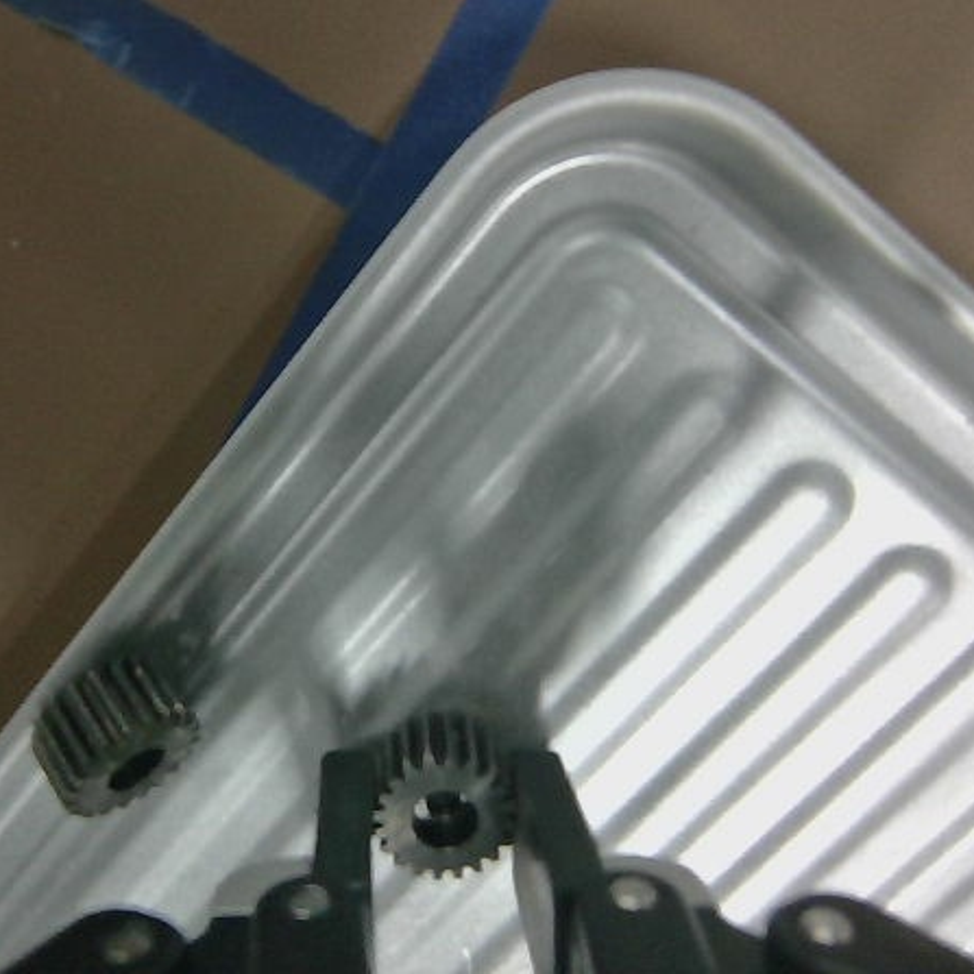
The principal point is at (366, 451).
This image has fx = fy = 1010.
Operator: Relative to the camera, what is the 3D location of the gear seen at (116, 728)? Give three values in millimetres along the axes x right, y down, z forward.
Robot: -35, 39, 143
